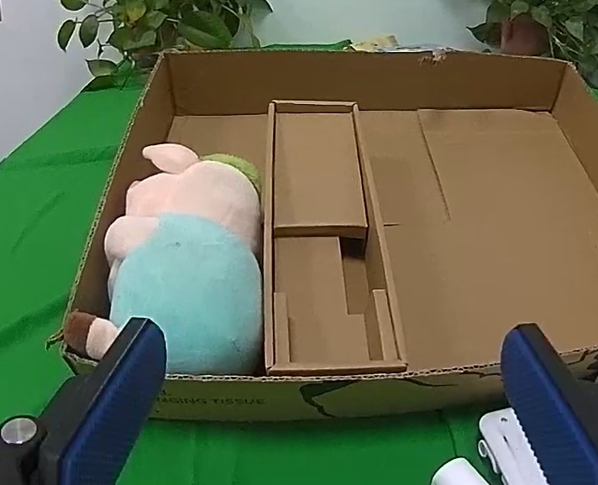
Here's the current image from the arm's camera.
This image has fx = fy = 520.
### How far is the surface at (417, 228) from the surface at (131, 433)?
35.7 cm

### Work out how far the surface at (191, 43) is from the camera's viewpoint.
98.3 cm

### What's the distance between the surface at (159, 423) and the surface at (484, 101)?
45.4 cm

